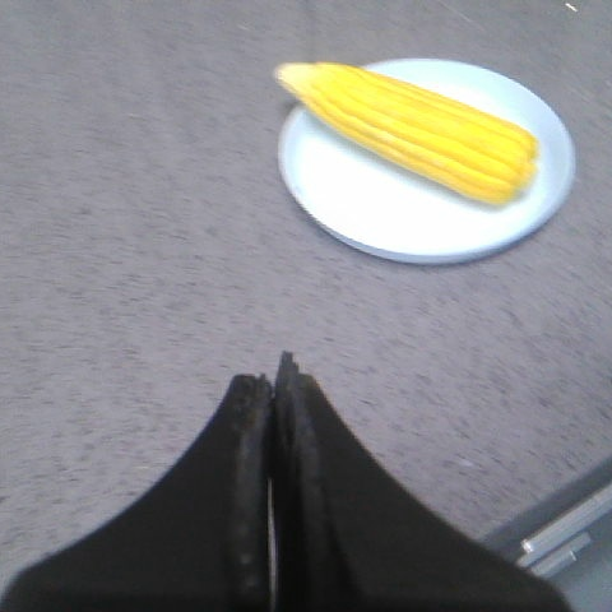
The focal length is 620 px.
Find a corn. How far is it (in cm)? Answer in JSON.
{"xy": [477, 153], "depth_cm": 37.1}
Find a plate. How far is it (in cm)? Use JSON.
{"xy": [386, 211], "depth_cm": 39.8}
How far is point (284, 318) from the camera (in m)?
0.361
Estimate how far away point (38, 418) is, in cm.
33.8
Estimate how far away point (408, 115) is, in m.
0.389
